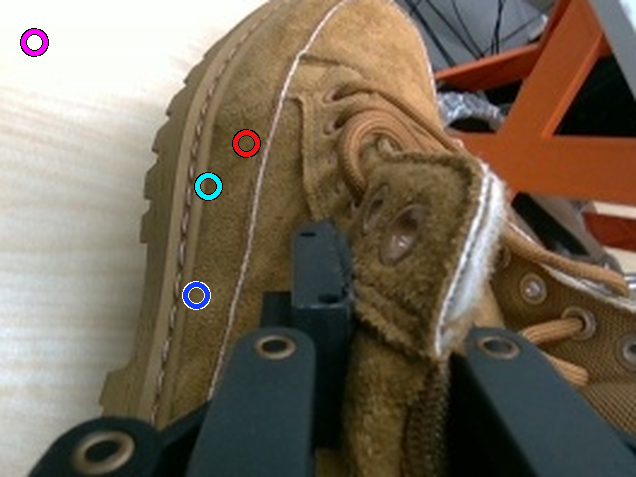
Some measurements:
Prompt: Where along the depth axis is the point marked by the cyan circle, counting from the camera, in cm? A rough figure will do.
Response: 15

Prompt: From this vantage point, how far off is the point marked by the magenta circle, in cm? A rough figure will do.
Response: 26

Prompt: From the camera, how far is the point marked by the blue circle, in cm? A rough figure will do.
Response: 14

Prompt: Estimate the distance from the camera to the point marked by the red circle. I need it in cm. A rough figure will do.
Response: 16

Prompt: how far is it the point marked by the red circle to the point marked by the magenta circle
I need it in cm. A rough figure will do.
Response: 18

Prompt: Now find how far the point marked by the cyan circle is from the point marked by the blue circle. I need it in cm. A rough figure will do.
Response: 4

